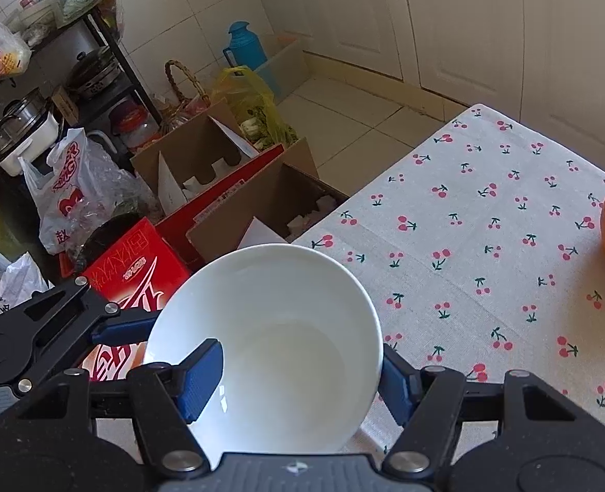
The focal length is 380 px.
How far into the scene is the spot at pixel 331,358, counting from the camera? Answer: 6 inches, roughly.
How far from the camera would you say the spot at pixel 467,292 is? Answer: The camera is 10 inches from the spot at pixel 467,292.
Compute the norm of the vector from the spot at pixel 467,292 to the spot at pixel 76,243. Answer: Approximately 44 inches.
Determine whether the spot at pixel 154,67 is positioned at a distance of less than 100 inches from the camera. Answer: Yes
